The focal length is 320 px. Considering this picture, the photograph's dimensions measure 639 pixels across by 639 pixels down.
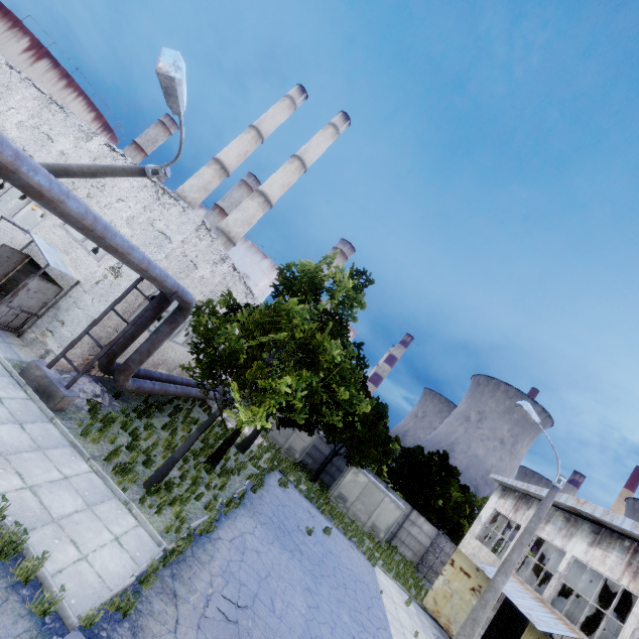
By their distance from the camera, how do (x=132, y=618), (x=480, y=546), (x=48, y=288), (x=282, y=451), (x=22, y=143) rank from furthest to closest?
(x=282, y=451) > (x=480, y=546) > (x=22, y=143) > (x=48, y=288) > (x=132, y=618)

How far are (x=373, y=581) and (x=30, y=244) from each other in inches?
927

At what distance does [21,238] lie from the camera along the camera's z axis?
43.6ft

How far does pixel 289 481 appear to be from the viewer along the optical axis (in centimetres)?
2246

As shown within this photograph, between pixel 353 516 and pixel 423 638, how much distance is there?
1005 cm

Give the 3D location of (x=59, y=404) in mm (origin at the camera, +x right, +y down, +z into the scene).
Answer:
(-7998, 2625, 9961)

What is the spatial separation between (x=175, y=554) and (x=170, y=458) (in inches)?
106

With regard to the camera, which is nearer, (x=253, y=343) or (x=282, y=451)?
(x=253, y=343)

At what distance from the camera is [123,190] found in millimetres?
13728

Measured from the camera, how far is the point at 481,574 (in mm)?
19143

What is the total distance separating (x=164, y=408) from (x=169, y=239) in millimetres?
8948

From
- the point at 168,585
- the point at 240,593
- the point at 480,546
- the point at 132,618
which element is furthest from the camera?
the point at 480,546

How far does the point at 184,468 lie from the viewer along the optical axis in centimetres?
1259

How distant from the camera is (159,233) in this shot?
1309 cm

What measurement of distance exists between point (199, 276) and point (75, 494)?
32.6 feet

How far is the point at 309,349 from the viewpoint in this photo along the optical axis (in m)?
10.8

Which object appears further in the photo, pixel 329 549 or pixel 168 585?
pixel 329 549

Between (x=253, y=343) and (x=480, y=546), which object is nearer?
(x=253, y=343)

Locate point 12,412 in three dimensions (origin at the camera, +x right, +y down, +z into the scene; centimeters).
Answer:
(-818, 248, 862)

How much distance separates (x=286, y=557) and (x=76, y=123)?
21121mm

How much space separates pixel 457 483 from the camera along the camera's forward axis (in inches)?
1304

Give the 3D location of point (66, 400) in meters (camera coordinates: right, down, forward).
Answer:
(-7.89, 2.53, 10.06)

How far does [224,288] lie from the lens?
18.1 metres
